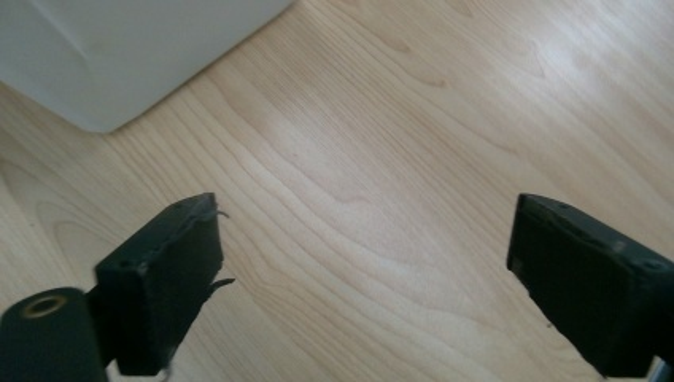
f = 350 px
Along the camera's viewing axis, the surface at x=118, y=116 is 18.6cm out.
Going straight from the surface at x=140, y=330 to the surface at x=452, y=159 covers 19.6cm.
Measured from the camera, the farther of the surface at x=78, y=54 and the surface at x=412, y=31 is the surface at x=412, y=31.
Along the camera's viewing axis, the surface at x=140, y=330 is 6.2cm out.
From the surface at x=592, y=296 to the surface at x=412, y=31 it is 21.3cm.
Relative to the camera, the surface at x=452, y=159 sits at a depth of 21.9cm.
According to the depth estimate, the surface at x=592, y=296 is 6.7cm from the camera.
